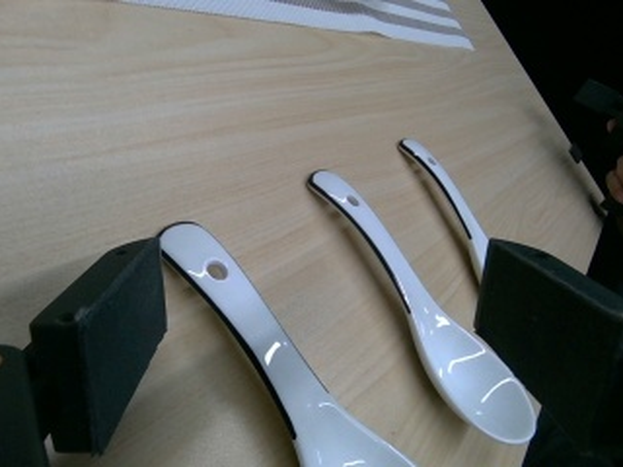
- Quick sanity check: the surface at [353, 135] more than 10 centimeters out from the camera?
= yes
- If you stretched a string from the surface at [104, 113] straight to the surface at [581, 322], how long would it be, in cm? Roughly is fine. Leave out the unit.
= 14
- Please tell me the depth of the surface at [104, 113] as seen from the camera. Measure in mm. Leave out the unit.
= 130
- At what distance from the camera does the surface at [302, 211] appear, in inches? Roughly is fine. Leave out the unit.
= 7
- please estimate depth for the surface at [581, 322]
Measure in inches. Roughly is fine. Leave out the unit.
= 3
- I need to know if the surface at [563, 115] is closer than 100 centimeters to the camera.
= yes
